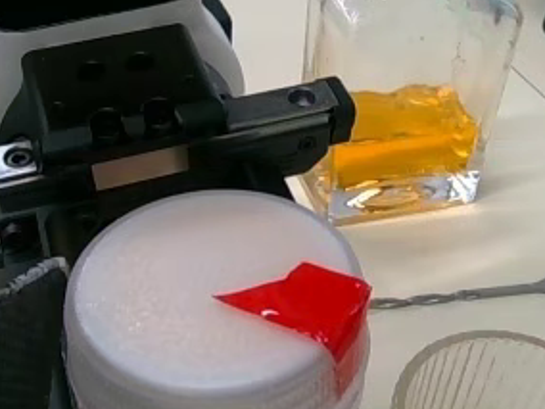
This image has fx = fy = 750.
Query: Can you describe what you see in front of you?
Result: A black gripper is beside a round whitish container top with a shiny red piece on it, with a square glass container of amber liquid, a twisted metal rod and a ribbed clear object on a pale surface.
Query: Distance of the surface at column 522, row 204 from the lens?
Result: 0.433 meters
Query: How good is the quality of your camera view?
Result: The scene is brightly lit, but the image is a bit soft and low in detail.
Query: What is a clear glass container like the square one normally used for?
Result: Holding liquids
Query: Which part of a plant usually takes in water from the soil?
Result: The roots
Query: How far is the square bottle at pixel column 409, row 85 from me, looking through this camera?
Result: 0.379 meters
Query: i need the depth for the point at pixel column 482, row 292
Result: 0.376 meters
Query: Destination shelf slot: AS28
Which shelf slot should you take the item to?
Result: Shelf slot AS28
